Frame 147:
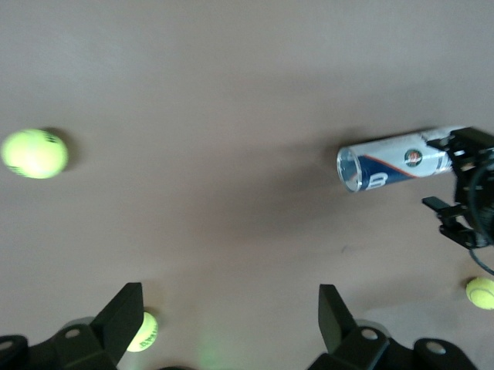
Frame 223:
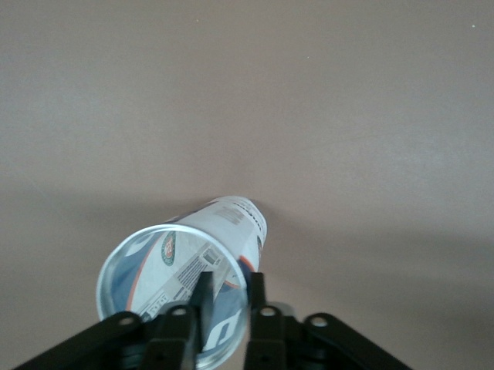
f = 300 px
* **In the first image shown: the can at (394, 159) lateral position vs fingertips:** right: 23 cm
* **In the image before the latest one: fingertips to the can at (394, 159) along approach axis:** 29 cm
